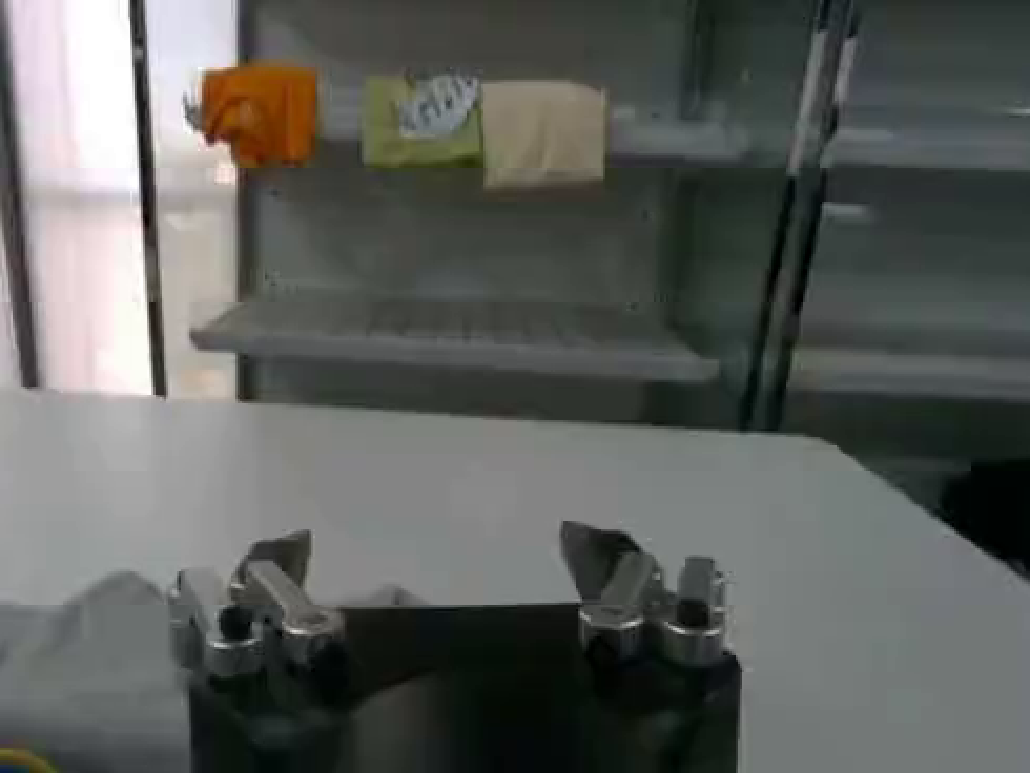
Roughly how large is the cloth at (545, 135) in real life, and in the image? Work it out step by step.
Real size ~ 19.0 cm
Edge pixels: (484, 135), (606, 135)
Size in pixels = 606 - 484 = 122 px
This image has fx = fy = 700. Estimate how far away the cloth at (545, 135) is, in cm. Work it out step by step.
Distance from the camera = focal length * real size / size in pixels = 700 * 19.0 / 122 = 109.0 cm
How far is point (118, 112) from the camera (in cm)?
170.0
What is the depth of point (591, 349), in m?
1.203
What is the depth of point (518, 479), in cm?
53.2
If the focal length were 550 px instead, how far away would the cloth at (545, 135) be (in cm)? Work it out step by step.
Distance from the camera = focal length * real size / size in pixels = 550 * 19.0 / 122 = 85.7 cm
